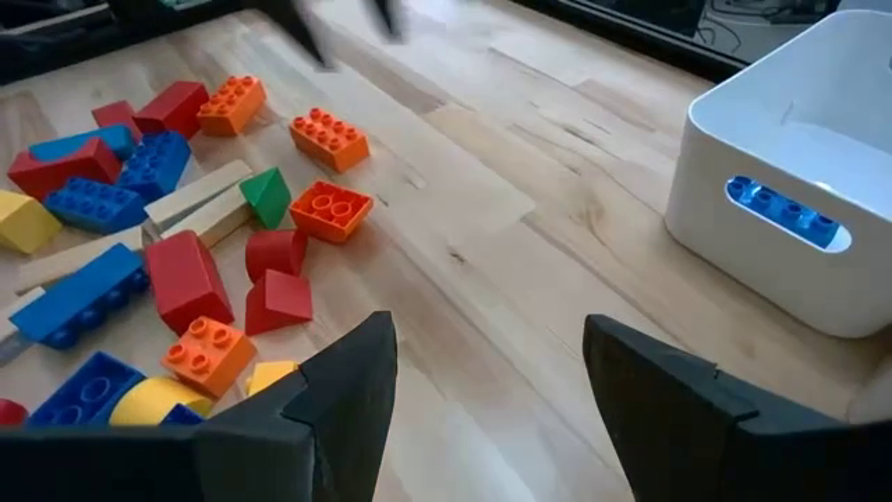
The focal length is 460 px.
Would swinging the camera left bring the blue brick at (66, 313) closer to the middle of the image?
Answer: yes
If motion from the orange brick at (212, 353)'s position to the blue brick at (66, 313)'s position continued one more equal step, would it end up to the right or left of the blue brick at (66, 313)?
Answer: left
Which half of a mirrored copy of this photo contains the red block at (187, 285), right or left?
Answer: right
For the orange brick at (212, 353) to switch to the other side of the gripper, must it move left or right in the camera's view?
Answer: right
